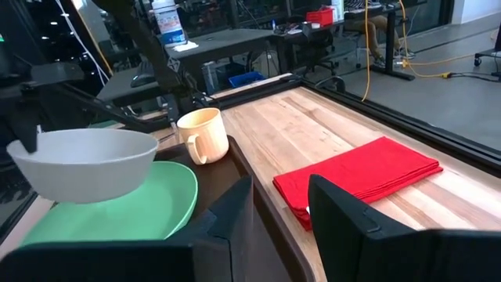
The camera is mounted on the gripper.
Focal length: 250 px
Prompt: Is the tan mug at [200, 126]'s width under 0.038 metres? Format: JSON
Response: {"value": false}

Prompt: which of the tan mug at [200, 126] and the bowl at [95, 155] does the camera see from farther away
Format: JSON
Response: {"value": "tan mug"}

